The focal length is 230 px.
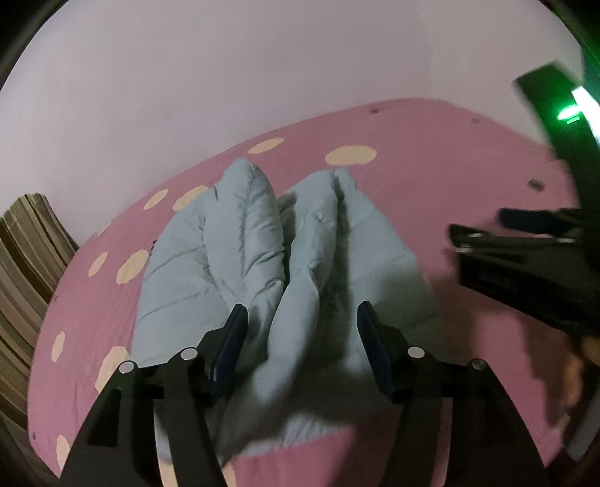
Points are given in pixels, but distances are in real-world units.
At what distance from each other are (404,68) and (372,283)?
0.880 metres

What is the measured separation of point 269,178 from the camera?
433 mm

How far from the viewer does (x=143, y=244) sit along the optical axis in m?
0.424

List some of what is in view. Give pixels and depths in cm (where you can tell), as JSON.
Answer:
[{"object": "wall", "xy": [262, 75], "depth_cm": 54.8}, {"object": "pale blue padded jacket", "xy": [240, 239], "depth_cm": 15.8}, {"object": "pink bed cover", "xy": [431, 180], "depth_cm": 29.8}, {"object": "striped cushion", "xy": [26, 270]}]

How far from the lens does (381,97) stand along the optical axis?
66.2 cm

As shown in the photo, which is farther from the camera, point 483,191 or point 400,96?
point 400,96

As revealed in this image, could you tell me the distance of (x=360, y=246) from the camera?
7.01 inches

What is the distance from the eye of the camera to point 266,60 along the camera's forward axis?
51.6cm

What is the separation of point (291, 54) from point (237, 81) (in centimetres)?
19.0

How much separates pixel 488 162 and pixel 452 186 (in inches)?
5.52

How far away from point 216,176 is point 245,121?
25.1 cm

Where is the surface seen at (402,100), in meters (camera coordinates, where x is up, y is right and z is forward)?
(0.557, 0.368, 0.657)

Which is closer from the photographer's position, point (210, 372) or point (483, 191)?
point (210, 372)

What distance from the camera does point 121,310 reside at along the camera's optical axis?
0.295 metres

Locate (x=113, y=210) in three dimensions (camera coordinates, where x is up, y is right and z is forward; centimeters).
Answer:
(16.6, -75.2, 68.0)

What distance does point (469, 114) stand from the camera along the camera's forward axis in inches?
19.16

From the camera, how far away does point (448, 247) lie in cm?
21.0

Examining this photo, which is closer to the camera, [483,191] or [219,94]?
[483,191]
